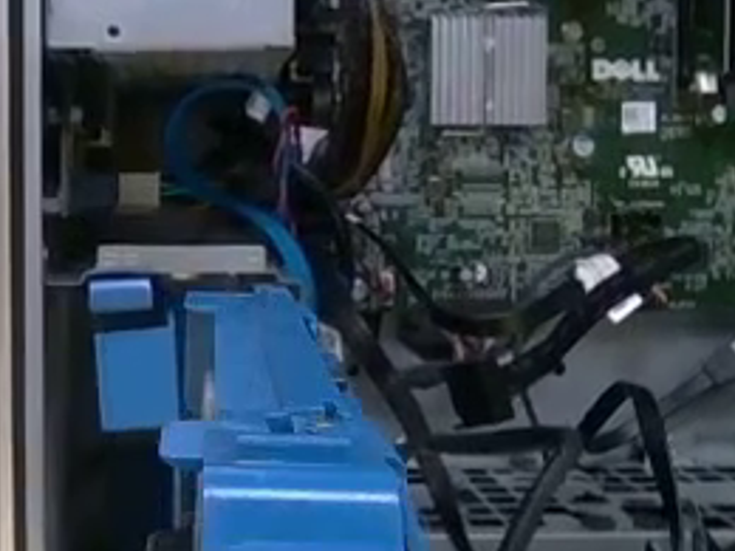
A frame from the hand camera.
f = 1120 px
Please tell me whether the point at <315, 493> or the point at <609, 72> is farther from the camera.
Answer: the point at <609, 72>
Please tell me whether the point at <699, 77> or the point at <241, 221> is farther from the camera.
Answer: the point at <699, 77>
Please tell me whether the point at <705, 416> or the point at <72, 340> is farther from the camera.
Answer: the point at <705, 416>
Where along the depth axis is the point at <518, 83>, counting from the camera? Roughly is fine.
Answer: 0.43 meters
